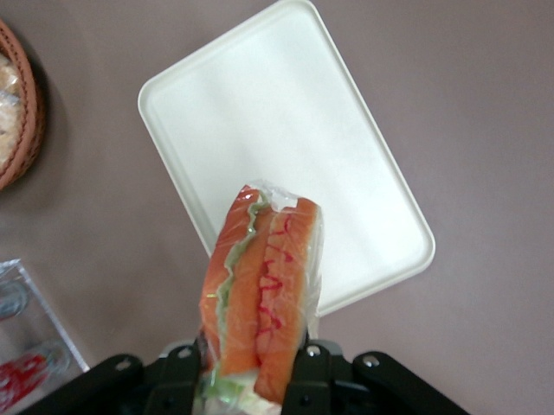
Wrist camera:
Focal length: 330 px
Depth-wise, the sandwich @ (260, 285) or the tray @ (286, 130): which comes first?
sandwich
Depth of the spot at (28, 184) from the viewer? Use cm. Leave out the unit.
49.0
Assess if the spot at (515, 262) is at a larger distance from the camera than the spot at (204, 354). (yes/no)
Yes.
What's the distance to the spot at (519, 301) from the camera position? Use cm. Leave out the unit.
40.4
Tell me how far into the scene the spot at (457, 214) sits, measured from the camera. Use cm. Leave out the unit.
41.0
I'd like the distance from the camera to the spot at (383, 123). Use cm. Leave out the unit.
41.8
